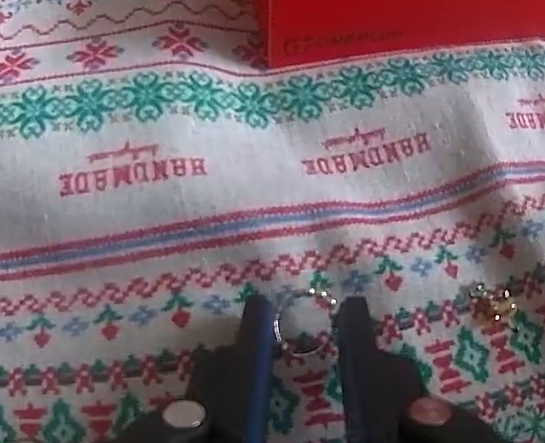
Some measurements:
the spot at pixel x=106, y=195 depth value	13.3 cm
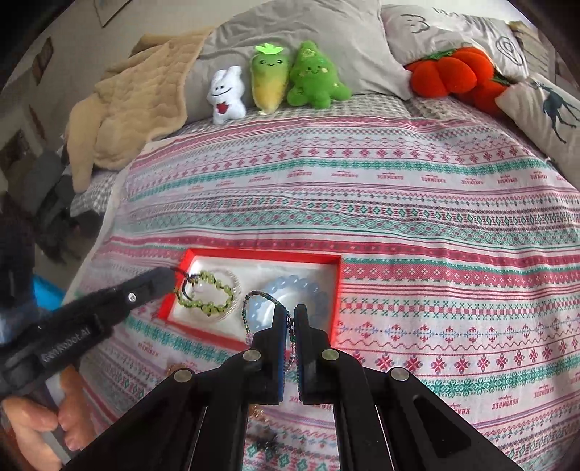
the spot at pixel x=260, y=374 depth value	7.3 cm
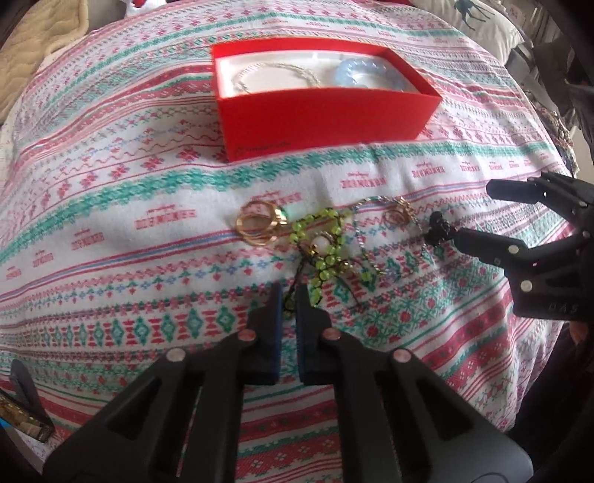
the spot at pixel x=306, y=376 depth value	6.2 cm
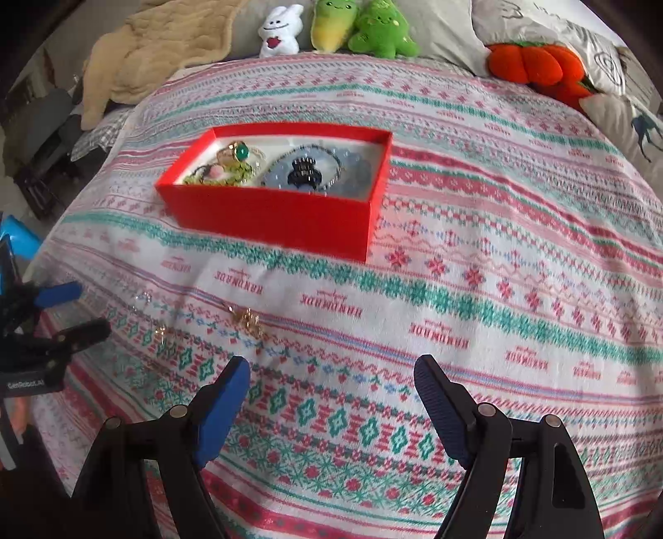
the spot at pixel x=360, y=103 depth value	26.9 cm
